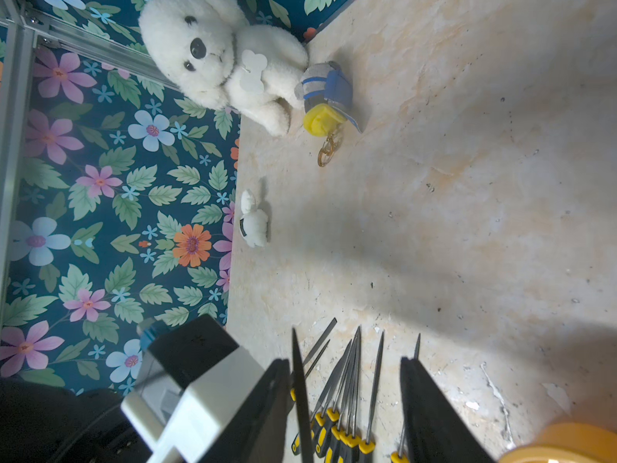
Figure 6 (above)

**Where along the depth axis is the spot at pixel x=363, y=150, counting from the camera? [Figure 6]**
32.9 cm

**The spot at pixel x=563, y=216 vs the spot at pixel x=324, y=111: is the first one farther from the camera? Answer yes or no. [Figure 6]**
no

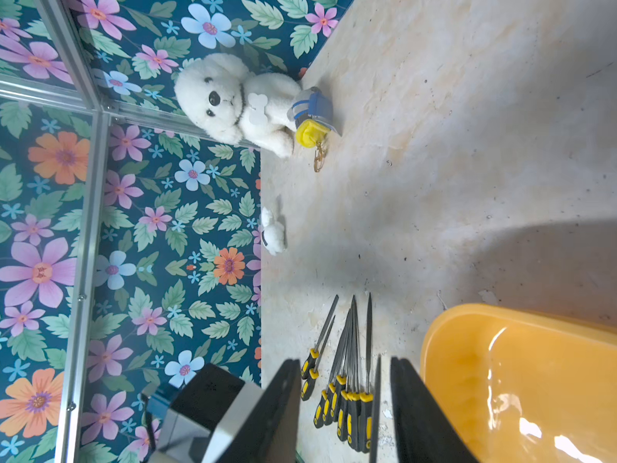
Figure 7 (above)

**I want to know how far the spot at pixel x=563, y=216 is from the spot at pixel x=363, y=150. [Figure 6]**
21.7 cm

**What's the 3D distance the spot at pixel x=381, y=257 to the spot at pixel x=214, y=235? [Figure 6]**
59.2 cm

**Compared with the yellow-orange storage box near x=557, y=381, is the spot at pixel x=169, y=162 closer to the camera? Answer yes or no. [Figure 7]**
no

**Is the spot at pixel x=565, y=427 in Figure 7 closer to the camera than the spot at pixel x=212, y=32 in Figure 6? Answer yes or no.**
yes

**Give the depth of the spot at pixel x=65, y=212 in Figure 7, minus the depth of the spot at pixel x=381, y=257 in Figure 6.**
41.8 cm

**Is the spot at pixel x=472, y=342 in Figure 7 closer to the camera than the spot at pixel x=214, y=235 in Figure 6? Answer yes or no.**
yes

